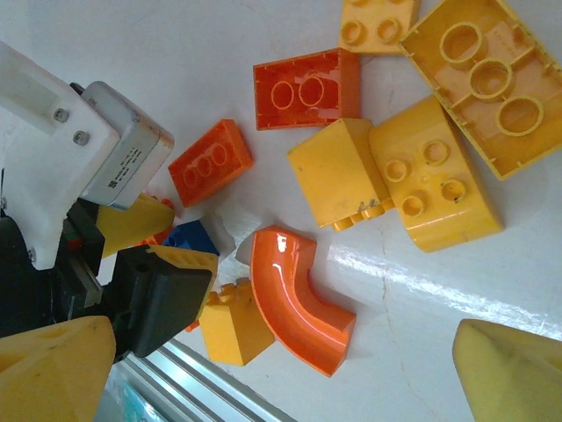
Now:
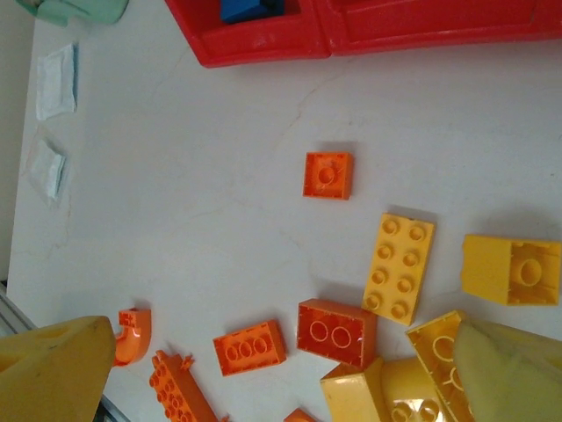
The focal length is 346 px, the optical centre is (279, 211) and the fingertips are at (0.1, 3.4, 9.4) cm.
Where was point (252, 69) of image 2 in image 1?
out of view
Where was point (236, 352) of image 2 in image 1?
[195, 174]
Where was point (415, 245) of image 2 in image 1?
out of view
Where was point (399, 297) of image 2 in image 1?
[387, 15]
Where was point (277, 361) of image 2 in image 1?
[240, 166]
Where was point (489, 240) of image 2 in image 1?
out of view
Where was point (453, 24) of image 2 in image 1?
out of view
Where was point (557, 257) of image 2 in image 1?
out of view
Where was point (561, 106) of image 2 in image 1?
out of view
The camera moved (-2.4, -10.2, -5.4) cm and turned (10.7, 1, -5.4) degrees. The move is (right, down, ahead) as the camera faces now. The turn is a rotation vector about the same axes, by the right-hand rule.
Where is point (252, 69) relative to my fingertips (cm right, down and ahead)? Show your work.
In image 1: out of view, so can't triangulate
Estimated depth ≈ 29.1 cm
Right of the camera = (x − centre x) × depth / focal length = (252 − 279) × 29.1 / 346 = -2.3 cm
Down from the camera = (y − centre y) × depth / focal length = (69 − 211) × 29.1 / 346 = -11.9 cm
Offset = (right, down, depth) − fingertips = (-2.3, -11.9, 29.1) − (0.1, 3.4, 9.4) = (-2.4, -15.3, 19.7) cm
If I closed now, would that point be between the fingertips? no
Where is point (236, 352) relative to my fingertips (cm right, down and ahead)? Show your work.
In image 1: (195, 174)
Lens distortion: small
Without the rotation = (195, 174) rotated by (-10.7, -1, 5.4) degrees = (190, 231)
Disparity in y = 231 − 352 = -121 px
Pixels from centre = 231 − 211 = 20 px
Depth = (focal length × move down − pixels from centre × move ahead) / disparity = (346 × (-10.2) − 20 × (-5.4)) / (-121) = (-3529.2 − (-108)) / (-121) = -3421.2 / (-121) = 28.3 cm
Right of the camera ≈ -3.5 cm
Down from the camera ≈ 11.7 cm
Offset = (right, down, depth) − fingertips = (-3.5, 11.7, 28.3) − (0.1, 3.4, 9.4) = (-3.6, 8.3, 18.9) cm
If I closed now, would that point be between the fingertips? no
